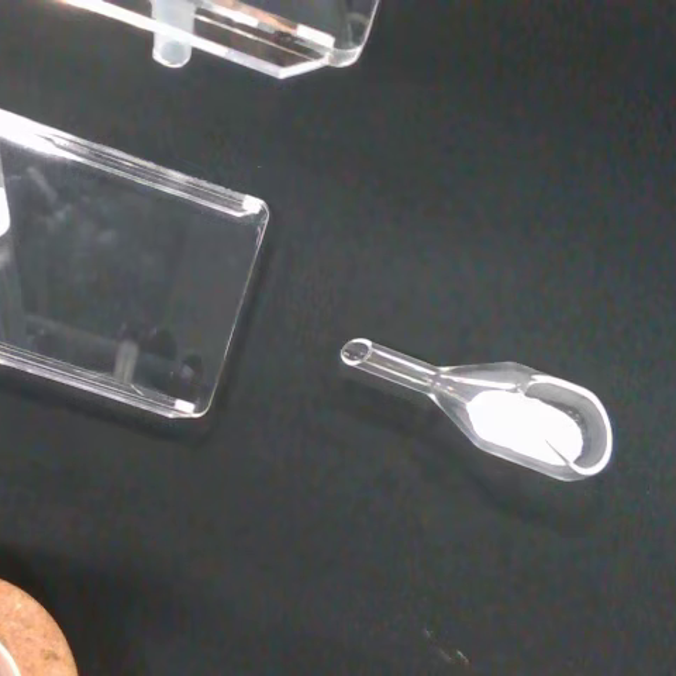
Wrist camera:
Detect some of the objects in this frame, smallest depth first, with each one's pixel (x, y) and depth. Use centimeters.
1. white powder: [534, 428]; 32.7 cm
2. clear glass scoop: [552, 427]; 32.8 cm

